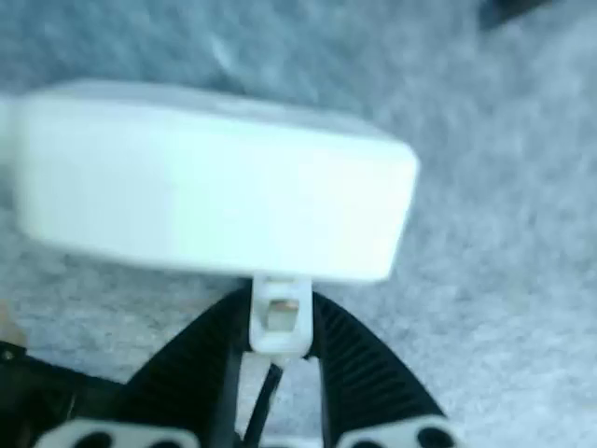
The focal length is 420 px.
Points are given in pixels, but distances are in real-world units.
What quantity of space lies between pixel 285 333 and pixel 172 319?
0.055m

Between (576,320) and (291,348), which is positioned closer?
(291,348)

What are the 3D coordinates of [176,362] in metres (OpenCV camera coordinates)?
(-0.030, 0.031, 0.094)

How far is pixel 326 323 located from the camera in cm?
11.0

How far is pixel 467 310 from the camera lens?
0.152 m

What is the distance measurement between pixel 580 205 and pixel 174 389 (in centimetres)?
11.6

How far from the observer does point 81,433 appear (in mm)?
72

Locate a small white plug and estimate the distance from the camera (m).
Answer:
(280,315), 0.107 m

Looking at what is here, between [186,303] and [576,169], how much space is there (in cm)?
12.2

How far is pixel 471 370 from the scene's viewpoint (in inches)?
7.42

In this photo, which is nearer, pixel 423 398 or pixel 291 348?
pixel 423 398

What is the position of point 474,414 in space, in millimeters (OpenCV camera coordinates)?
(90, 104, 231)

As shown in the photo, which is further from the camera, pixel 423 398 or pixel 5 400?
pixel 5 400

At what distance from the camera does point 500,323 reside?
0.528ft

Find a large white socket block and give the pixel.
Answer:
[215,182]

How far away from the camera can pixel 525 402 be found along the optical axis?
0.739 feet

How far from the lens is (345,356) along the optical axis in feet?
0.325

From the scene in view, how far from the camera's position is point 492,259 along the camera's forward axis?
133 millimetres
